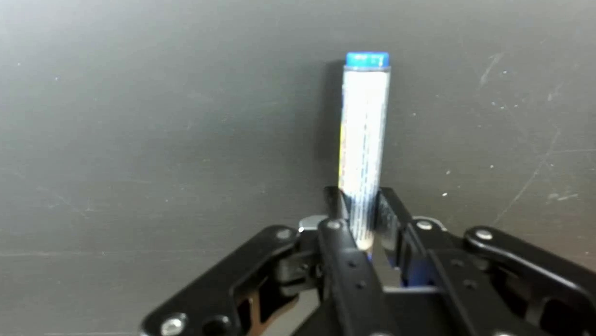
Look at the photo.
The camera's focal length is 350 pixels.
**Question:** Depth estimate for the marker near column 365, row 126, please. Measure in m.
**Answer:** 0.148 meters

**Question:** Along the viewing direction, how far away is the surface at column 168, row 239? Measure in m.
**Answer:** 0.191 meters

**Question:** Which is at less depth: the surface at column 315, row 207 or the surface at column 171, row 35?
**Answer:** the surface at column 171, row 35

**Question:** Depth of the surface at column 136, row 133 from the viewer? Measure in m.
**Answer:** 0.168 meters

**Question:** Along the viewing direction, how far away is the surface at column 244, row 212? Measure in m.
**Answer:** 0.189 meters

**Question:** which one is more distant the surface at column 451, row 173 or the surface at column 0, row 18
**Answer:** the surface at column 451, row 173

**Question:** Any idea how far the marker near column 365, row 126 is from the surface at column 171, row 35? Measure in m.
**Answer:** 0.092 meters

